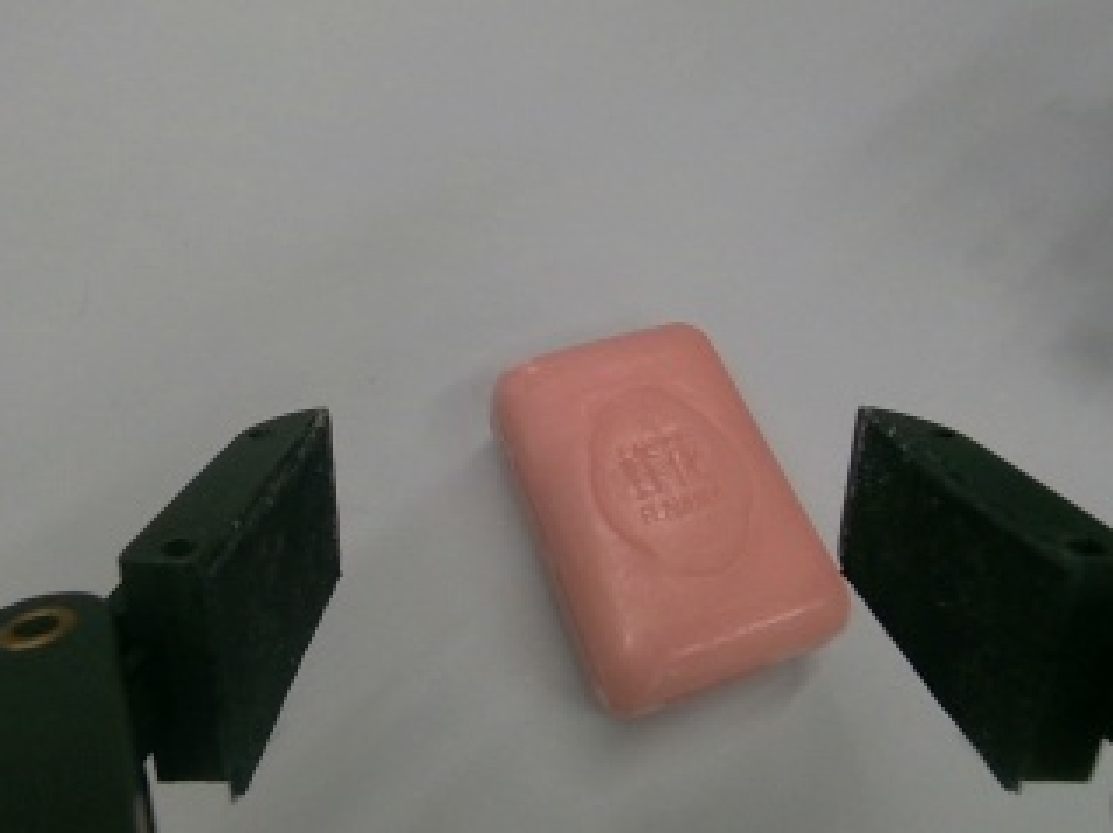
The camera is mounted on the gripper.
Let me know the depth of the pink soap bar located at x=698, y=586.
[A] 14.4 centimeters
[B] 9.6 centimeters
A

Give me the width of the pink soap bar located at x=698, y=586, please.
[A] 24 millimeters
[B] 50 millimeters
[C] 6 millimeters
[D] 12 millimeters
B

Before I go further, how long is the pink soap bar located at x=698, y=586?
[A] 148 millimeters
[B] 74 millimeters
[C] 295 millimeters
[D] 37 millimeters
B

